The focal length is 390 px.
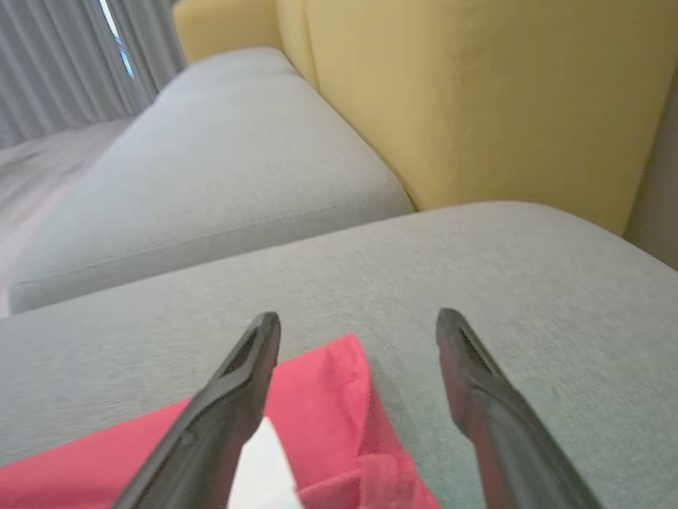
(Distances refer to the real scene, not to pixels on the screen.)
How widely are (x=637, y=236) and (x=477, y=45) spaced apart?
388 mm

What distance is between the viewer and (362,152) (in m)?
0.616

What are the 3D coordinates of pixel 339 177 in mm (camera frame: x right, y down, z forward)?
(1, -104, 542)

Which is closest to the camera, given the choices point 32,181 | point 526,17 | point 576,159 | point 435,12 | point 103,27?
point 526,17

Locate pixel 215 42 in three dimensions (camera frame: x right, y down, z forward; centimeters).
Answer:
(-71.8, -123.2, 237.8)

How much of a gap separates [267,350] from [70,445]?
6.16 inches

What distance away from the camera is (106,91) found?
3.137 metres

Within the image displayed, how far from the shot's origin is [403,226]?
14.58 inches

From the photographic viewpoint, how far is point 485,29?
397mm

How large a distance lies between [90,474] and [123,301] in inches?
7.31

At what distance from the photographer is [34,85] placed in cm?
302.1

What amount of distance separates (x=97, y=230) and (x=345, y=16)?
0.604m

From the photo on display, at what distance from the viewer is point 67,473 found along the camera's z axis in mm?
160

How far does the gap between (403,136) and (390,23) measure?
0.145 meters

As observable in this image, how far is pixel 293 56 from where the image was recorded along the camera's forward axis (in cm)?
177.6

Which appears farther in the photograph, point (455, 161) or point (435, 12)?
point (455, 161)

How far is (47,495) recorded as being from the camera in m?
0.154

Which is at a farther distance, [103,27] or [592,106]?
[103,27]

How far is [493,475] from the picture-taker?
0.209 ft

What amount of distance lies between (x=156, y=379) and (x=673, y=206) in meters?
0.634

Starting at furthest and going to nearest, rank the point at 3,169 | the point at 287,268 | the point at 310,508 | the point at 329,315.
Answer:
1. the point at 3,169
2. the point at 287,268
3. the point at 329,315
4. the point at 310,508

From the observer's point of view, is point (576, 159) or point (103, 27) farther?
point (103, 27)

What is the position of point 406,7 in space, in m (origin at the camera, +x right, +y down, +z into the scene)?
(0.080, -0.290, 0.477)
